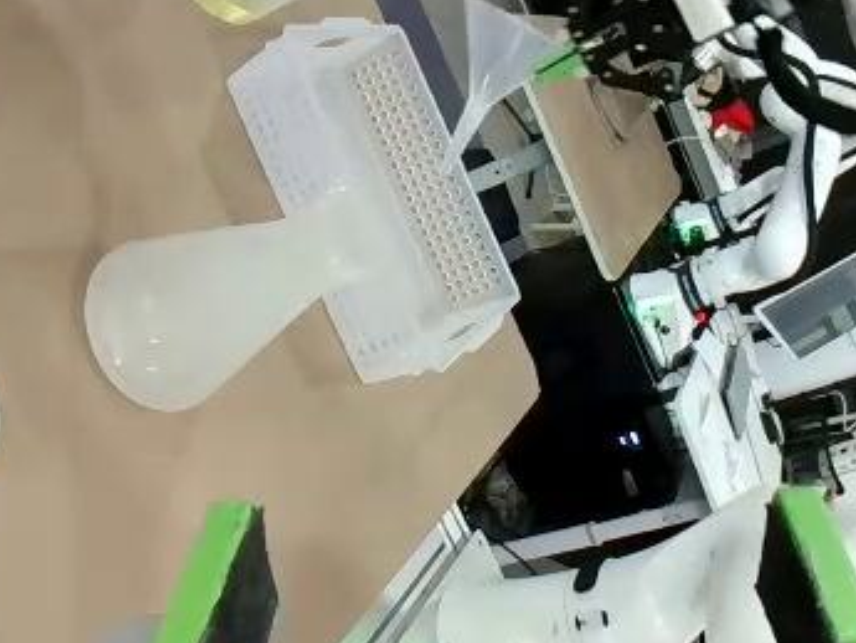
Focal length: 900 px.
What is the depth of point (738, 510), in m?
0.859
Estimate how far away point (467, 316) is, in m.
0.784
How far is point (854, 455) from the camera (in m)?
4.564
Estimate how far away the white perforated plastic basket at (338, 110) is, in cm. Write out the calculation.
Actual span ~ 28.7 cm
Opposite edges: (301, 27), (451, 360)
Span in the image = sqrt((451 - 301)**2 + (360 - 27)**2) = 365 px
Distance from the camera = focal length * actual span / span in the image = 900 * 28.7 / 365 = 70.8 cm
